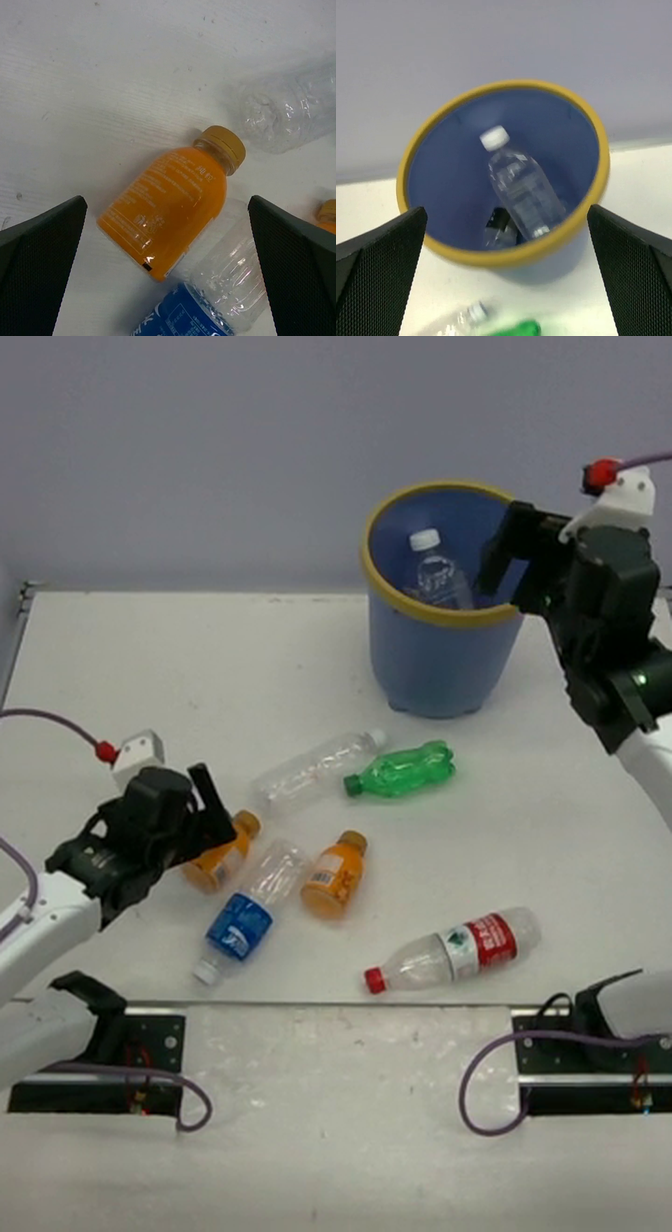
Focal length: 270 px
The estimated depth of the small orange plastic bottle near (181, 178) from the camera is 7 in.
To line up with the small orange plastic bottle near (181, 178), the gripper must shift right.
